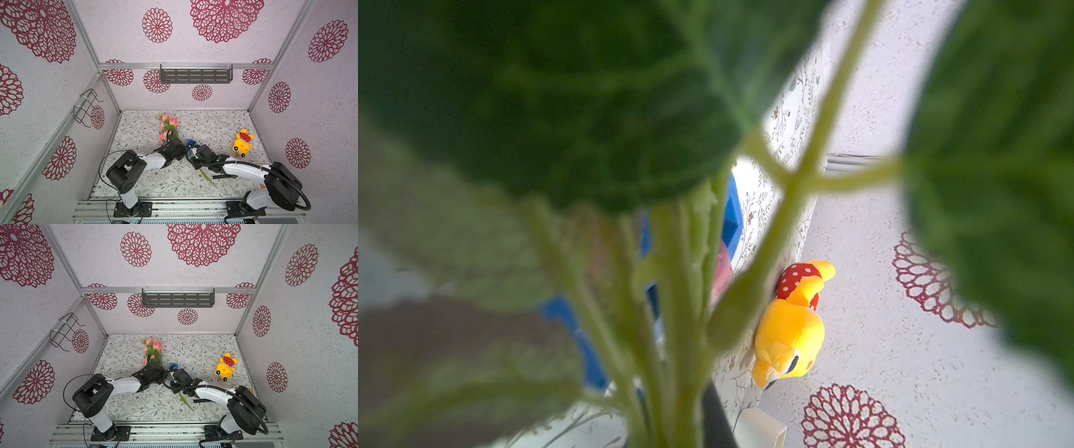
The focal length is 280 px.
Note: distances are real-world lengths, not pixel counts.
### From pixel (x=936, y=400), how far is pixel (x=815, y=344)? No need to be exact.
About 318 mm, straight-line.

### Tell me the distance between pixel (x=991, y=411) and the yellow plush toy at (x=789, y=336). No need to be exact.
It's about 393 mm.

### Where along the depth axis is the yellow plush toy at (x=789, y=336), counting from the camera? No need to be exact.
Approximately 377 mm.

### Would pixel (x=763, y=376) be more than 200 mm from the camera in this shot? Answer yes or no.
yes

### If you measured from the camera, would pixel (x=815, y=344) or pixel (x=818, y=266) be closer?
That would be pixel (x=815, y=344).

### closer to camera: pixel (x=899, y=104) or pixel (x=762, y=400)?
The nearer one is pixel (x=899, y=104).

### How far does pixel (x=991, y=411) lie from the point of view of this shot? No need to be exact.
It's 505 mm away.

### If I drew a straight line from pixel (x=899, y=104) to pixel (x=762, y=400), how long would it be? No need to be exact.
Approximately 599 mm.

